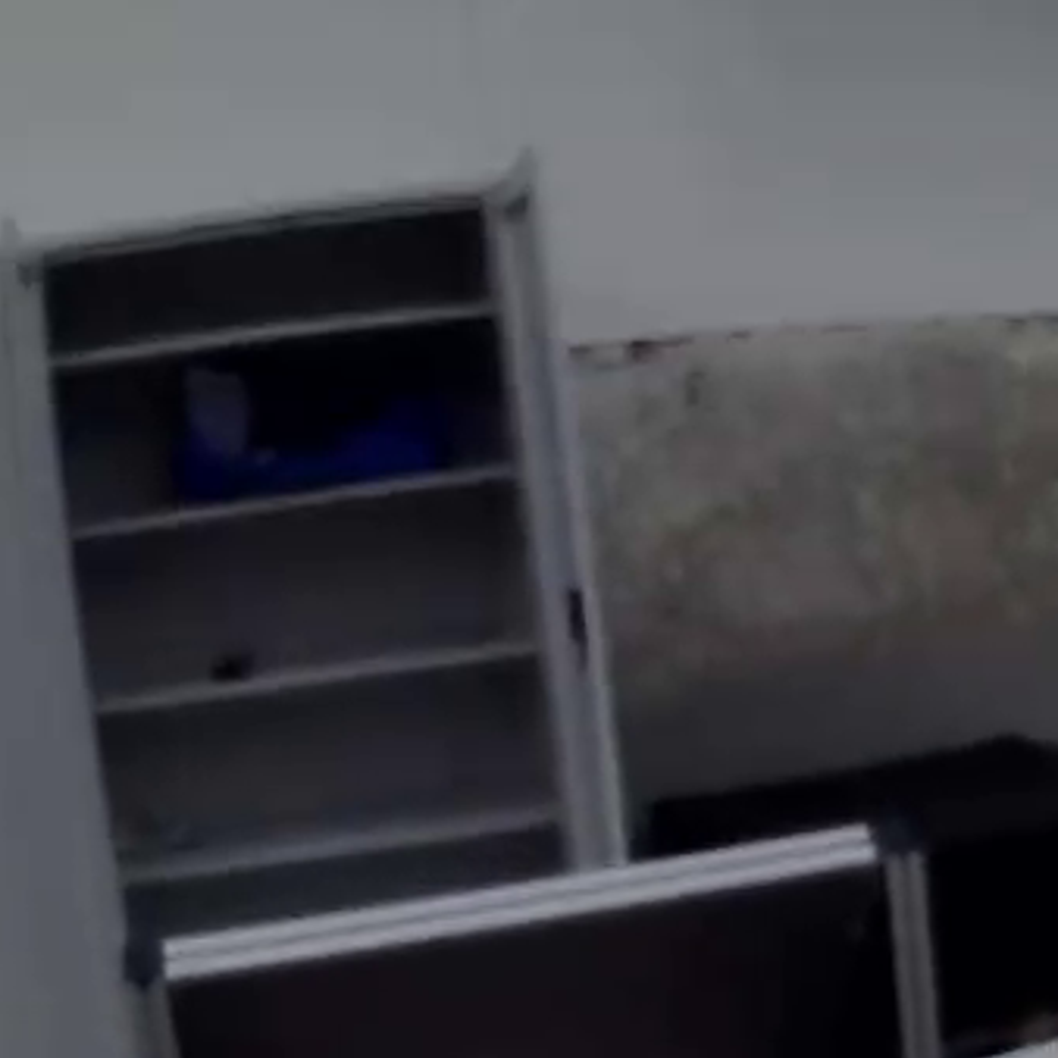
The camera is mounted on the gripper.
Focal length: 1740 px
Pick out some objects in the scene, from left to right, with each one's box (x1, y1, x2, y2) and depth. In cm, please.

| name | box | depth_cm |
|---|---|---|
| grey metal cabinet | [34, 172, 623, 939] | 366.0 |
| small black object | [122, 933, 166, 992] | 163.7 |
| small black object | [210, 651, 257, 682] | 362.5 |
| small black object | [867, 814, 923, 861] | 172.6 |

